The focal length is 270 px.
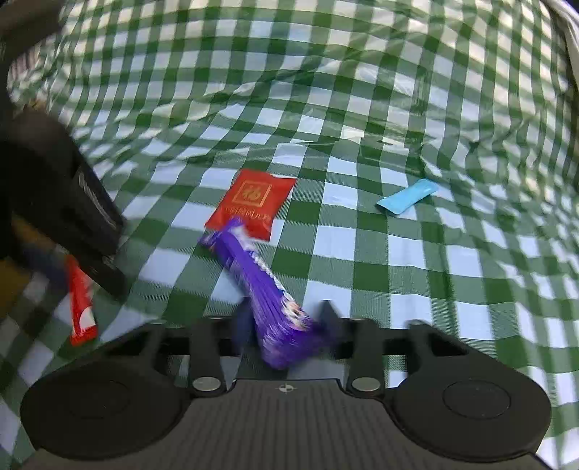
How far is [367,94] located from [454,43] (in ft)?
0.62

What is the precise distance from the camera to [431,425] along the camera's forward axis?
3.9 cm

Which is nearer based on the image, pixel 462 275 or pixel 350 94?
pixel 462 275

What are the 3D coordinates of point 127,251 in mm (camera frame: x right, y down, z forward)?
(-127, 7, 191)

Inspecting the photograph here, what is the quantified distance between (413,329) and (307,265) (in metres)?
0.12

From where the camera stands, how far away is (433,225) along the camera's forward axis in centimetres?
22.9

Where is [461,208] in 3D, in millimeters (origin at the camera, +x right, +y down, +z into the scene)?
(192, -37, 253)

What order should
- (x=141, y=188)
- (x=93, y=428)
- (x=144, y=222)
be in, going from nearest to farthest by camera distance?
(x=93, y=428)
(x=144, y=222)
(x=141, y=188)

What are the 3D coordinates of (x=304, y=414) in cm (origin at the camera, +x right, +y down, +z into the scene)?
(0.4, 3.5, 4.8)

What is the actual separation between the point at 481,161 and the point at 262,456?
43.5 cm

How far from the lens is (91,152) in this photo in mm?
319

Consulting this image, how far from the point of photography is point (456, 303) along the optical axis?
6.66 inches

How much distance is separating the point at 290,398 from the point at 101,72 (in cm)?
62.8

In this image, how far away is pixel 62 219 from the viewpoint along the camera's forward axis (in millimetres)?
105

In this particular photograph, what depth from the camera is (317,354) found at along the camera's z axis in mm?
131

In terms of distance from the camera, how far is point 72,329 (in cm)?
13.6

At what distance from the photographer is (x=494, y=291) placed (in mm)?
175

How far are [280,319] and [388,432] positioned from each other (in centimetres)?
9.3

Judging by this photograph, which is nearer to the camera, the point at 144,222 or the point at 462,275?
the point at 462,275

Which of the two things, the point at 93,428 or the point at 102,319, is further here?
the point at 102,319

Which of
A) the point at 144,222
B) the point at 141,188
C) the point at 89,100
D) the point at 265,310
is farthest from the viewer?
the point at 89,100

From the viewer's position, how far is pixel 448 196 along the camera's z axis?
0.871 ft

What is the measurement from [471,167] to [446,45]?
0.21 metres
